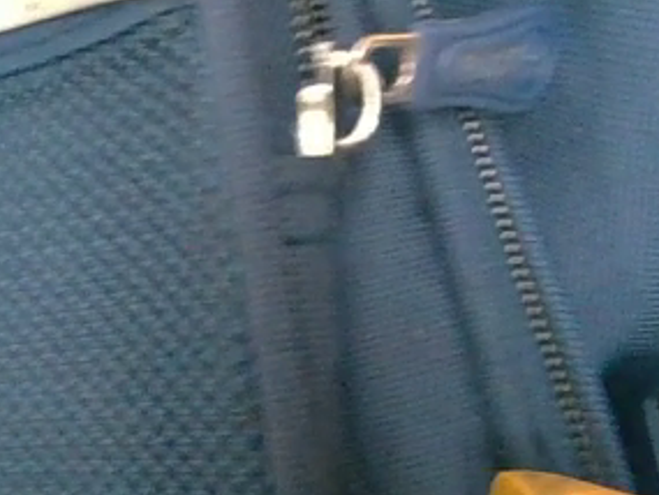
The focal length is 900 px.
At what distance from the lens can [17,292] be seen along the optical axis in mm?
110

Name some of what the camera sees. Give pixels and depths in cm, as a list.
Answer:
- student bag (1, 334): 11.0 cm

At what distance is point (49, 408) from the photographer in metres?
0.108

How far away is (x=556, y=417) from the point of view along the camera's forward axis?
0.113 m

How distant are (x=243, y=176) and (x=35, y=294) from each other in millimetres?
30

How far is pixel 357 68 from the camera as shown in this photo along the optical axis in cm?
11.2

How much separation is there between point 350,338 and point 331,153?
23mm

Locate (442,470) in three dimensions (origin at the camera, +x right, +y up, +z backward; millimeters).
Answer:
(13, -26, -113)

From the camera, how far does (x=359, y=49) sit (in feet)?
0.369

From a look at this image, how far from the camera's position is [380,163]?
0.115 metres

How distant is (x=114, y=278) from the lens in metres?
0.106

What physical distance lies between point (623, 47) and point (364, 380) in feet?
0.177

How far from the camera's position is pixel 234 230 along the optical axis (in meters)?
0.103

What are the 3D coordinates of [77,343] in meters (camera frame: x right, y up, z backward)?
(-0.031, -0.012, -0.107)
